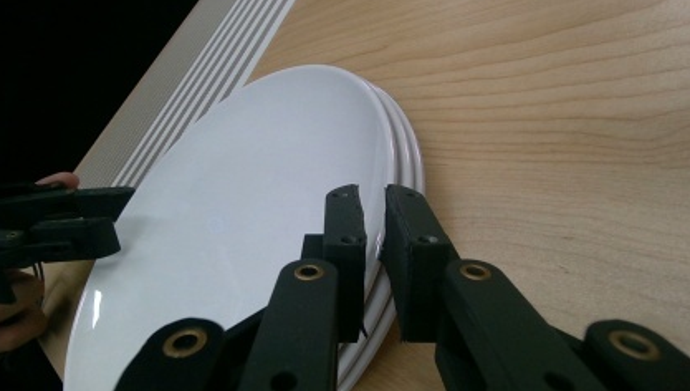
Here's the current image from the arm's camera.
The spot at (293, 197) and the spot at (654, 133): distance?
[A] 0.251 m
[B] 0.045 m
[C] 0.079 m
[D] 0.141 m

D

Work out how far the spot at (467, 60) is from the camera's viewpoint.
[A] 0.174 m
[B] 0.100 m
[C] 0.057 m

A

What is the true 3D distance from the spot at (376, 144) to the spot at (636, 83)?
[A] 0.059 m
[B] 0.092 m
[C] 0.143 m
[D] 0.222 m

B

